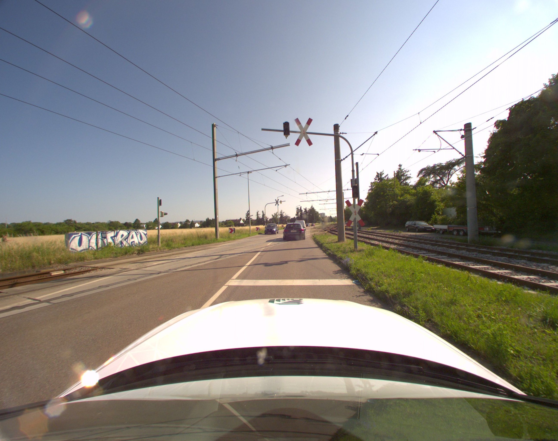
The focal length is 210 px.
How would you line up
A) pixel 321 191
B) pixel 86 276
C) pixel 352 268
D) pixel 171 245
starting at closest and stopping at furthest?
pixel 352 268 → pixel 86 276 → pixel 171 245 → pixel 321 191

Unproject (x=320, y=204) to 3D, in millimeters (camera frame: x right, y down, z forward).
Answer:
(12106, -4814, 66605)

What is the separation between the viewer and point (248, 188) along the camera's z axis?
2930 centimetres

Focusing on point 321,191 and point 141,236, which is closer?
point 141,236

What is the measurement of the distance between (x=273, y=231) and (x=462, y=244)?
833 inches

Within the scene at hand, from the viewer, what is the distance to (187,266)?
23.4ft

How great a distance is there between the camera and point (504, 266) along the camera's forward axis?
21.1 ft

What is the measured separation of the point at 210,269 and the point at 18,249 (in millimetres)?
8245

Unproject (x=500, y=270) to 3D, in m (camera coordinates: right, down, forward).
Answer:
(6.31, 1.46, 6.06)

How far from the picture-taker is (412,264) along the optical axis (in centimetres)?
487

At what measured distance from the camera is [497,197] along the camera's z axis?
16615 mm

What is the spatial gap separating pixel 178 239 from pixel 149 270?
9989 mm

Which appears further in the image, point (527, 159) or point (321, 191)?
point (321, 191)

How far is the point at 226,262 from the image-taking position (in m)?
7.78

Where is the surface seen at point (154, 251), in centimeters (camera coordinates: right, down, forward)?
(-769, 189, 1247)

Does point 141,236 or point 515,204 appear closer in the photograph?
point 141,236

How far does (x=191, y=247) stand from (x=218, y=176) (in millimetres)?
7662

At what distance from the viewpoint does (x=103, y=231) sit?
39.4 ft

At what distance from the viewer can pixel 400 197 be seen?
4176 centimetres

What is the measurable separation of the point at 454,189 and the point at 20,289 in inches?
1090

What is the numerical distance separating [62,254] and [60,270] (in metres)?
1.95

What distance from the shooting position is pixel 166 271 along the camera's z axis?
642 cm

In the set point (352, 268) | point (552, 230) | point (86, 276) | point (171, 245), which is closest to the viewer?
point (352, 268)
